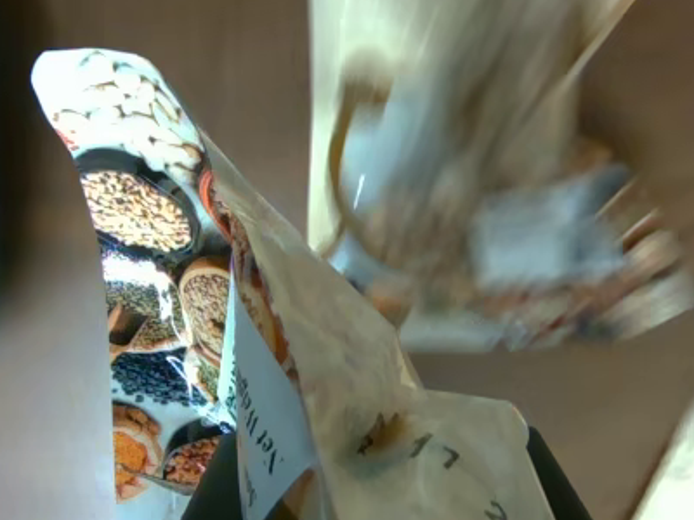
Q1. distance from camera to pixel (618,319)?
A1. Roughly 25.1 cm

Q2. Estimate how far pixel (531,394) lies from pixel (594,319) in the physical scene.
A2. Roughly 4.6 cm

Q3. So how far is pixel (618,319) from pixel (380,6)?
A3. Roughly 17.5 cm

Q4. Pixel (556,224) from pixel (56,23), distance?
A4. Roughly 23.3 cm

